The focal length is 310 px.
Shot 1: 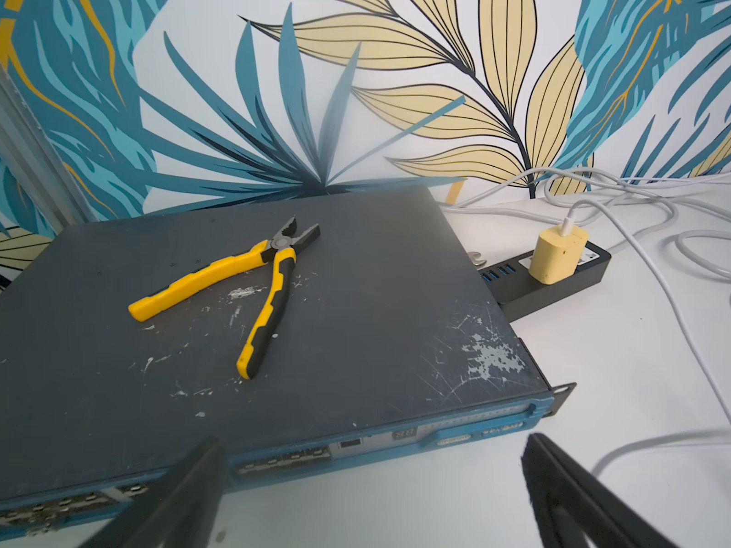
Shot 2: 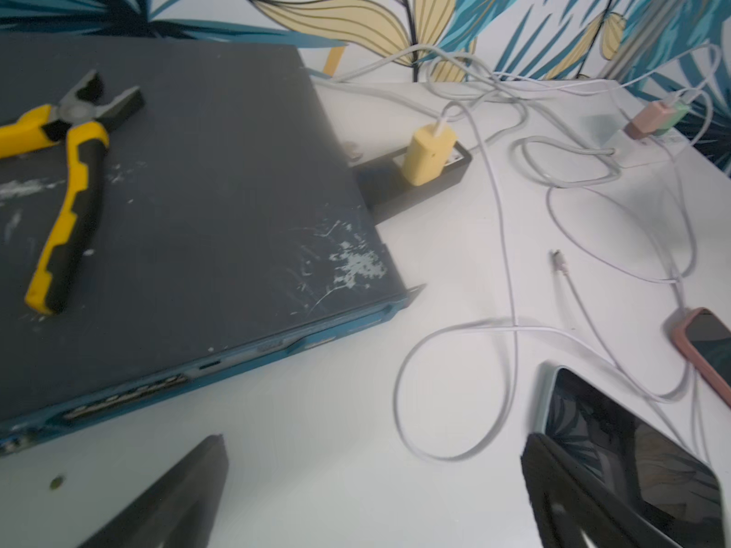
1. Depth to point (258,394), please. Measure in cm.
21.4
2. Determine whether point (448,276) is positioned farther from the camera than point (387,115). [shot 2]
no
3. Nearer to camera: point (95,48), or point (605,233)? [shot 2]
point (95,48)
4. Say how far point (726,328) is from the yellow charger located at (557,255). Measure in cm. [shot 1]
17.8
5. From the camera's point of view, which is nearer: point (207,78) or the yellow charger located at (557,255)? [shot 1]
yellow charger located at (557,255)
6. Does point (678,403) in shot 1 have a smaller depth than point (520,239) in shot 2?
yes
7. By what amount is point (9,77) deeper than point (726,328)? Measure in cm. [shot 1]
4.7
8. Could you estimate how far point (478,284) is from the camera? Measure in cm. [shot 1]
27.2
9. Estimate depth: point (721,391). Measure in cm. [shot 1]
23.8
